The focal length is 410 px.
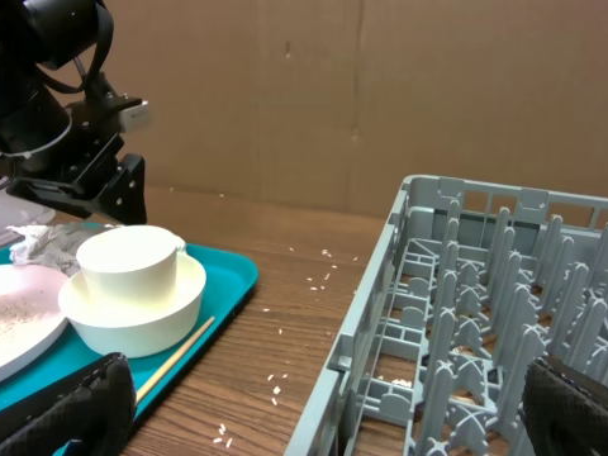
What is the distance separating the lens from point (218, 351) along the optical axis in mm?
367

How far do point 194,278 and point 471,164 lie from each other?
1.317 ft

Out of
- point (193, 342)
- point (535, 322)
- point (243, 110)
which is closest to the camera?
point (535, 322)

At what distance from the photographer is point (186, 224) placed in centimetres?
60.3

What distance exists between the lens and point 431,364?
0.279 meters

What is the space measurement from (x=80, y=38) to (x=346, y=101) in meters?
0.345

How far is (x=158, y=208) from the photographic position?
65.5cm

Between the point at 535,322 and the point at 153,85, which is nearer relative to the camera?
the point at 535,322

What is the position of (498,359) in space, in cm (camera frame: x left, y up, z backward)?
(-15.8, -10.7, -32.4)

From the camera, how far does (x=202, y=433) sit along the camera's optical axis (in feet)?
0.962

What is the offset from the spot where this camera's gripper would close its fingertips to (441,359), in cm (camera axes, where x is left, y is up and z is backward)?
(-9.0, -5.6, -18.4)

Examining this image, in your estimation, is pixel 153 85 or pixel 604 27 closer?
pixel 604 27

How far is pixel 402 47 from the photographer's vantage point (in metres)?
0.523

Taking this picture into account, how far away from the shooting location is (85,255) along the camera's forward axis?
335mm

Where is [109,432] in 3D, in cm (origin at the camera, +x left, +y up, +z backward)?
(4.1, -4.3, -8.8)

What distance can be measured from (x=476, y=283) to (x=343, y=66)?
333 millimetres

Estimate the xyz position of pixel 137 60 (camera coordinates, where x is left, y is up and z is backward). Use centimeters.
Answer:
(25.9, 26.3, -65.4)

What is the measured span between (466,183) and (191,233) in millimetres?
367

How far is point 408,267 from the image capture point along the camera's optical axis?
461 mm

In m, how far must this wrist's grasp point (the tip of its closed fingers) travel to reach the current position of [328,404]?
0.117

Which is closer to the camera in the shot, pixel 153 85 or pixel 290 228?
pixel 290 228

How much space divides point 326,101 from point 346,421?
44.8 centimetres

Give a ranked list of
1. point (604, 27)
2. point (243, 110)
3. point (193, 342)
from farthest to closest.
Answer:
point (243, 110) → point (604, 27) → point (193, 342)

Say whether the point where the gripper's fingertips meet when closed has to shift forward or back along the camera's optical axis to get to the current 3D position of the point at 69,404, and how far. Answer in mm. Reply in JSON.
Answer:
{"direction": "back", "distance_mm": 20}

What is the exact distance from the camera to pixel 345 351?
22.9 centimetres

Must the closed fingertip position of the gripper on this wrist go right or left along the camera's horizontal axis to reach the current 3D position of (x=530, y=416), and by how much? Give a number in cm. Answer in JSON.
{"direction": "right", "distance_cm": 4.6}

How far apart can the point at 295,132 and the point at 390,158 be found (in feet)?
0.484
